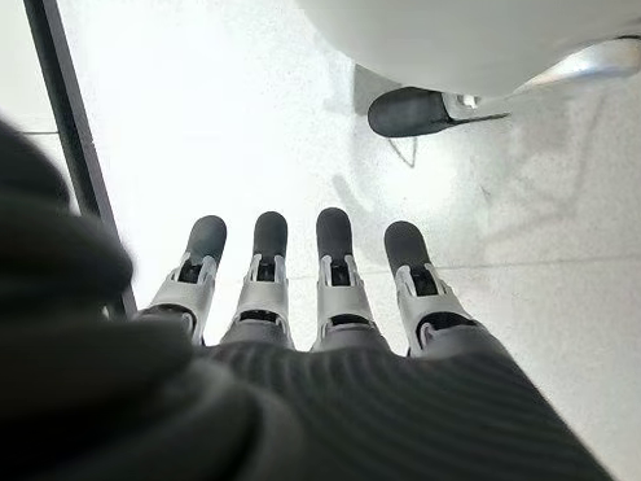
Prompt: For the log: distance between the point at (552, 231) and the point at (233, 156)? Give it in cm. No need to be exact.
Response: 43

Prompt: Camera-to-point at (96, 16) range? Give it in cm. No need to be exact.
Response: 54

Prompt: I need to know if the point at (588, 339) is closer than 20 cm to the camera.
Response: Nope.

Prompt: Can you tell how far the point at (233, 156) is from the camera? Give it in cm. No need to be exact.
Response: 56

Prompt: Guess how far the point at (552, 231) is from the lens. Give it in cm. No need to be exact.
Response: 51

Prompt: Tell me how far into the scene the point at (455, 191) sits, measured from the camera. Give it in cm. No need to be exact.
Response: 51

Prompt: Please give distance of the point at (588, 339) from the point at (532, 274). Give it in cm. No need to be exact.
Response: 11

